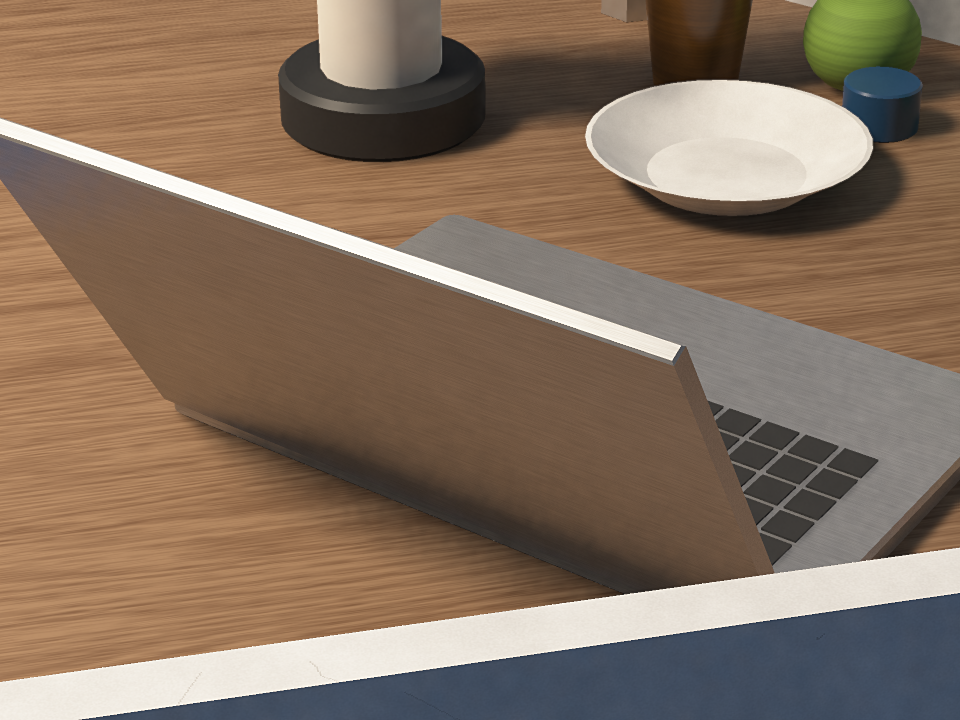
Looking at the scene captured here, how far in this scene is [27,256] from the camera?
3.724 feet

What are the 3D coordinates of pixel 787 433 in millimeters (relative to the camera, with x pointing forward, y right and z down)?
(957, 134, 32)

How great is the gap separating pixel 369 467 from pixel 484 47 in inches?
19.98

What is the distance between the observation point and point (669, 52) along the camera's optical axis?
128.4cm

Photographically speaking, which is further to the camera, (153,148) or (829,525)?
(153,148)

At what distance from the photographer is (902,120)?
4.054 ft

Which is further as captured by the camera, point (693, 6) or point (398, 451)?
point (693, 6)

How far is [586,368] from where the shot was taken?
2.362 ft

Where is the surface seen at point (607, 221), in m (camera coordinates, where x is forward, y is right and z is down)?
(1.162, 0.067, -0.073)

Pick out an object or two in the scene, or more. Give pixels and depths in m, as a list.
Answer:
- plate (728,144): 1.233 m

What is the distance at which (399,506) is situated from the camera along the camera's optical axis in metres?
0.94

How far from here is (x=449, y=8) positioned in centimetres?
142.5

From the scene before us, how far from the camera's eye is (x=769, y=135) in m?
1.24

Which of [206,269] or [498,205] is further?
[498,205]

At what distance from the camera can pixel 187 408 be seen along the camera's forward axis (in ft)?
3.26

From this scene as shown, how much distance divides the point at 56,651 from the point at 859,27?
2.083ft

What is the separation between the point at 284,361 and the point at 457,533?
0.11 meters

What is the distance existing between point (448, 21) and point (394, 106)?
0.696ft
